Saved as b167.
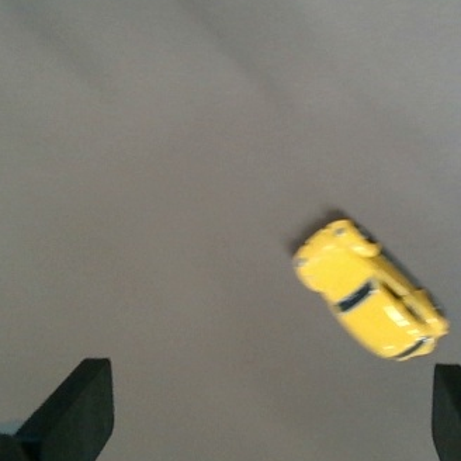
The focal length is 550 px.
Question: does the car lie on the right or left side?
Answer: right

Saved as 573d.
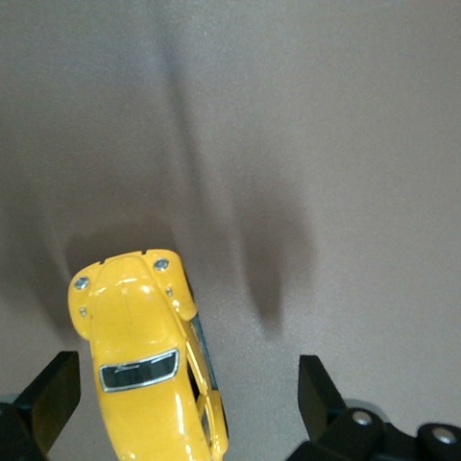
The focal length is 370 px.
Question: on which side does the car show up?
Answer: left

